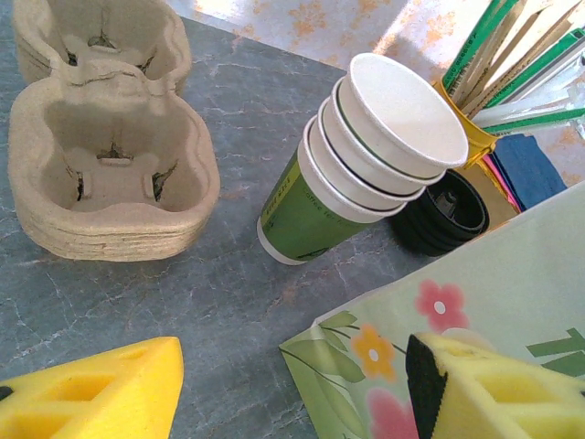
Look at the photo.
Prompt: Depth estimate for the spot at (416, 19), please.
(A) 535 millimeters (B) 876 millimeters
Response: (A) 535 millimeters

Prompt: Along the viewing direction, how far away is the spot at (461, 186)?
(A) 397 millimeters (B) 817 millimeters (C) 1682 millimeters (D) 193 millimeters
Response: (A) 397 millimeters

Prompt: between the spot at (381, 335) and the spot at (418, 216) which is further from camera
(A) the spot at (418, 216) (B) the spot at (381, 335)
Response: (A) the spot at (418, 216)

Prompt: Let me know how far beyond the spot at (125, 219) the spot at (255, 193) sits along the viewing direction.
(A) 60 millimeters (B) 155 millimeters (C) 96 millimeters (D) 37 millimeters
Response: (B) 155 millimeters

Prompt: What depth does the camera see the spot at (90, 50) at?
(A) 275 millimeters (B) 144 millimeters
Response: (A) 275 millimeters

